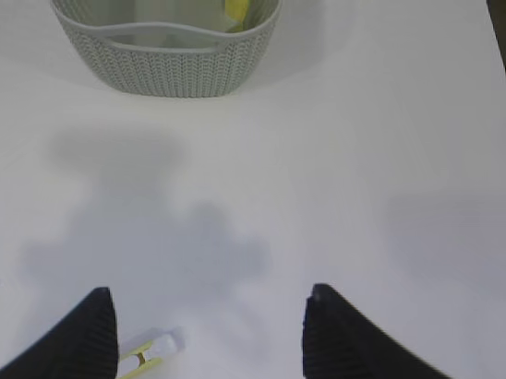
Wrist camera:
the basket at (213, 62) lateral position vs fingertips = 0.3 inches to the right.
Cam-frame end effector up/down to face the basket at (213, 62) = Up.
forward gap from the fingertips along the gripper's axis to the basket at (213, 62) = 8.1 inches.
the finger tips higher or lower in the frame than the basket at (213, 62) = Lower.
